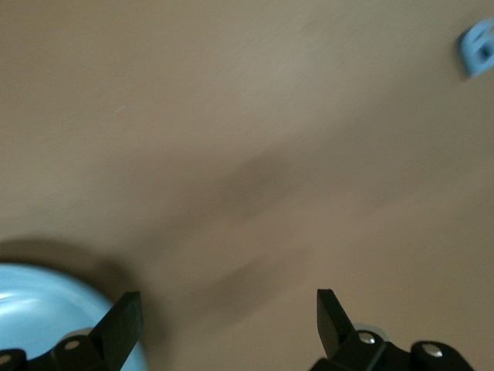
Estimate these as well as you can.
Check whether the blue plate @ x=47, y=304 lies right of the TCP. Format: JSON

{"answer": false}

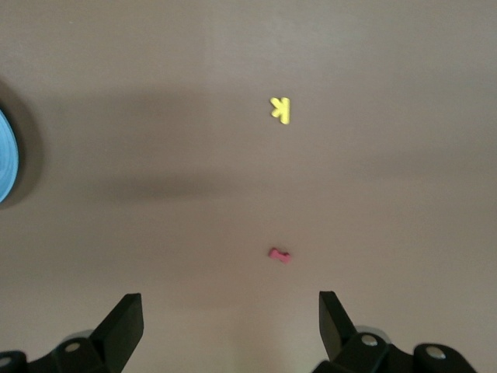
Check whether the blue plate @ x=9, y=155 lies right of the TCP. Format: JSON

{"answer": false}

